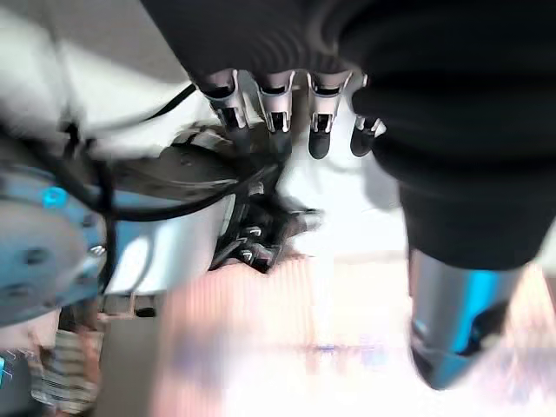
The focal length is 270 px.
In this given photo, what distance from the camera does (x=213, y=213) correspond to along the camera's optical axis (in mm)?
226

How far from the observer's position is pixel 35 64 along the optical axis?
20.8 centimetres

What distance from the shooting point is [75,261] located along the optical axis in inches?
6.47

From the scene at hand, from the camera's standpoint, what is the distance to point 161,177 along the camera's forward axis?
202 mm

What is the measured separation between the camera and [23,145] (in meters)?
0.154

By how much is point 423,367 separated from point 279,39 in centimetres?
11.1

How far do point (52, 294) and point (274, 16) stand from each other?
0.617 ft

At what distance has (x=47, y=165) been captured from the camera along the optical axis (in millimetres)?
156

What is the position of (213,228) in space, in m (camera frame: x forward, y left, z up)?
(0.232, 0.061, -0.003)

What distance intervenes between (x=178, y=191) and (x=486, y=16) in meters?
0.195

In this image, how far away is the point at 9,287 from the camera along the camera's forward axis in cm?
14.3

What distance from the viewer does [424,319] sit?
84mm

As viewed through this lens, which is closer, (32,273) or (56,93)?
(32,273)

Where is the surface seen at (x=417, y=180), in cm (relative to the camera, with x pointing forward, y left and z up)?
(6.2, -3.0, 1.0)

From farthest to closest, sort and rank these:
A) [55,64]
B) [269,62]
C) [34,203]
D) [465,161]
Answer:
[55,64] > [34,203] > [269,62] > [465,161]

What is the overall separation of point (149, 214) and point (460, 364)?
0.185 m

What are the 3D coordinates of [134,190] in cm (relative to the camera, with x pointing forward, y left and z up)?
(18.4, 10.1, 2.3)

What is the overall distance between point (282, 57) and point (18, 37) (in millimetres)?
241

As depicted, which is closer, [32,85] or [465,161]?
[465,161]

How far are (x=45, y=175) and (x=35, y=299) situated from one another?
0.070 metres

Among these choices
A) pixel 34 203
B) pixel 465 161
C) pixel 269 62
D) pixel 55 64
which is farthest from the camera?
pixel 55 64

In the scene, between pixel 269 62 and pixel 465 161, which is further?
pixel 269 62

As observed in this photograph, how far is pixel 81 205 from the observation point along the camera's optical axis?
16.4cm
